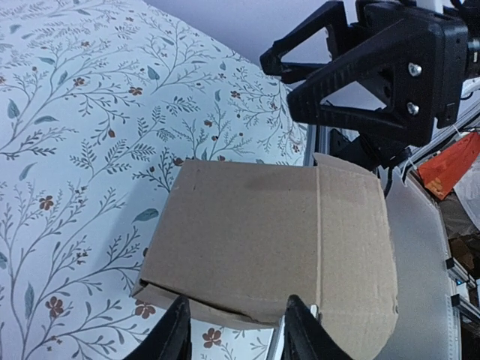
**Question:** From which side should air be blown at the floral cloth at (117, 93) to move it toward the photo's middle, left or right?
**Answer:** Left.

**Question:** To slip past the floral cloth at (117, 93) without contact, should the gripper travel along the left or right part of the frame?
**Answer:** Right.

